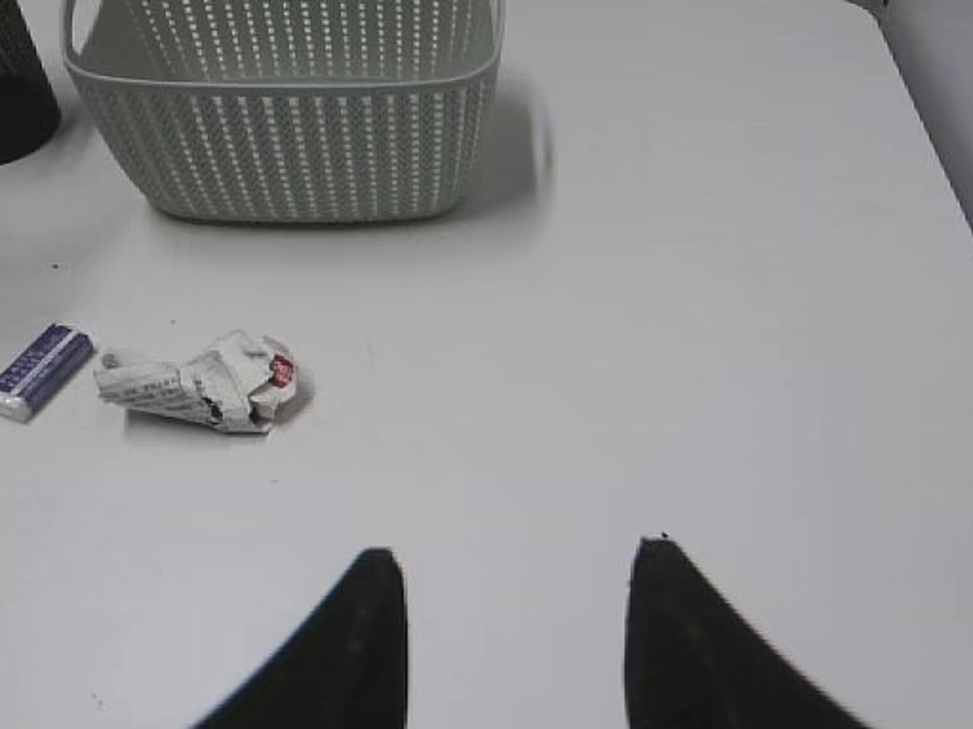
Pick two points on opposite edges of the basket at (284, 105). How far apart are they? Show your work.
Actual size ≈ 18.9 cm
Edge pixels: (88, 112), (492, 112)
Apparent size = 492 - 88 = 404 px
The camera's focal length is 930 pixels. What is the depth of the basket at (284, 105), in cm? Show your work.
Depth = focal length × actual size / apparent size = 930 × 18.9 / 404 = 43.5 cm
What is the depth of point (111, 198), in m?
0.508
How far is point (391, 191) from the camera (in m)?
0.481
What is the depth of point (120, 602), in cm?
36.6
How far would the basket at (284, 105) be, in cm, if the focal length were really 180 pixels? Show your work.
Depth = focal length × actual size / apparent size = 180 × 18.9 / 404 = 8.4 cm
